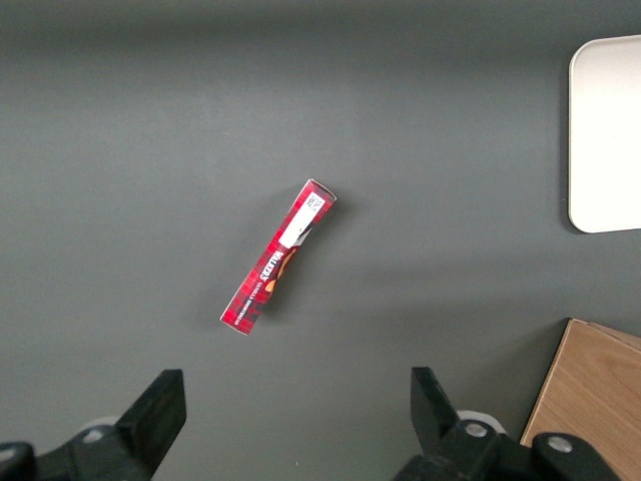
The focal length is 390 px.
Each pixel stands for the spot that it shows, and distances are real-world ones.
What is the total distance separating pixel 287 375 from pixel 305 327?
8.2 centimetres

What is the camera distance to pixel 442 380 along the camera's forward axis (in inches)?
24.65

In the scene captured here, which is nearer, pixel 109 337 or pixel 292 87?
pixel 292 87

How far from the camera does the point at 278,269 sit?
0.503 metres

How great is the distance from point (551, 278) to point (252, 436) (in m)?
0.516

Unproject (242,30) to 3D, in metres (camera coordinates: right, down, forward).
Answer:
(-0.107, -0.285, 0.512)

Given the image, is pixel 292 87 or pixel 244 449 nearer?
pixel 292 87

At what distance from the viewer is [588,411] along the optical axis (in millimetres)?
506

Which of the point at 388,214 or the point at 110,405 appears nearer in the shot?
the point at 388,214

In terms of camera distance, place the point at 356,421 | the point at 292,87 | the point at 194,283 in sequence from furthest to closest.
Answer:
the point at 356,421
the point at 194,283
the point at 292,87

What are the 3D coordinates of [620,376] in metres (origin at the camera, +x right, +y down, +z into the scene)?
(0.365, 0.160, 0.475)

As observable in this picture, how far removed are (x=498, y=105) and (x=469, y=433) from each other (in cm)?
53.8

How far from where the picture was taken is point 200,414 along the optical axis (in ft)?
2.001

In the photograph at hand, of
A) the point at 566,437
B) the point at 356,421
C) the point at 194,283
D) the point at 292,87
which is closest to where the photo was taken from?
the point at 566,437

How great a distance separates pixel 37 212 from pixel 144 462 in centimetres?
57.4

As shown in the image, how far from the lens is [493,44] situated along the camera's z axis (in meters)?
0.518

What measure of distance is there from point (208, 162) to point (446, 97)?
33.9 cm

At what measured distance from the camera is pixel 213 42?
514 mm

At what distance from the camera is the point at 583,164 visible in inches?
21.51

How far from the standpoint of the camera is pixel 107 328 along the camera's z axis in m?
0.575

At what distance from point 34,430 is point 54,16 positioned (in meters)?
0.605

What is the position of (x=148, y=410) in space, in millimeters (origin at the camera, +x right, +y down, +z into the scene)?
(-51, 48, 113)

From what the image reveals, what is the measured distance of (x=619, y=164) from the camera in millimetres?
548
